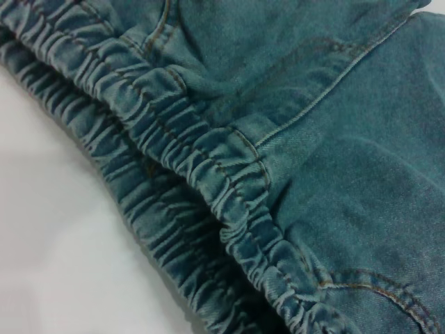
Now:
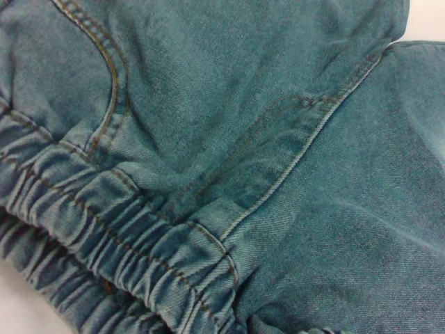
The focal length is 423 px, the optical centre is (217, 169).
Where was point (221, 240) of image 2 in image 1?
[255, 146]
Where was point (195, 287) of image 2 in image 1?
[230, 177]
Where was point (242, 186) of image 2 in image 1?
[275, 107]
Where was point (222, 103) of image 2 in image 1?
[262, 32]
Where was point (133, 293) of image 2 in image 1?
[177, 170]
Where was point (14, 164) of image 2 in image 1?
[81, 46]
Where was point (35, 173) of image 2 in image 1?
[99, 57]
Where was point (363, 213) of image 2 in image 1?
[385, 150]
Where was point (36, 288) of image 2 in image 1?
[92, 155]
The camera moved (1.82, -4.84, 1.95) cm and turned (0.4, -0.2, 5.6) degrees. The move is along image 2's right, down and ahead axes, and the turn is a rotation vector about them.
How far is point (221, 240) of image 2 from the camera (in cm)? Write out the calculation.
In image 1: (255, 146)
Lens distortion: small
Without the rotation = (255, 146) rotated by (-0.4, 0.2, -5.6) degrees = (254, 145)
Disparity in y = 145 - 240 = -95 px
Pixels from centre = 145 - 169 = -24 px
Depth = (focal length · move down - pixels from centre · move ahead) / disparity = (423 · (-4.84) - (-24) · 1.95) / (-95) = (-2047.32 - (-46.8)) / (-95) = -2000.52 / (-95) = 21.1 cm
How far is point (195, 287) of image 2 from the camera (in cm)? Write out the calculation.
In image 1: (230, 177)
Lens distortion: small
Without the rotation = (230, 177) rotated by (-0.4, 0.2, -5.6) degrees = (232, 179)
Disparity in y = 179 - 287 = -108 px
Pixels from centre = 179 - 169 = 10 px
Depth = (focal length · move down - pixels from centre · move ahead) / disparity = (423 · (-4.84) - 10 · 1.95) / (-108) = (-2047.32 - 19.5) / (-108) = -2066.82 / (-108) = 19.1 cm
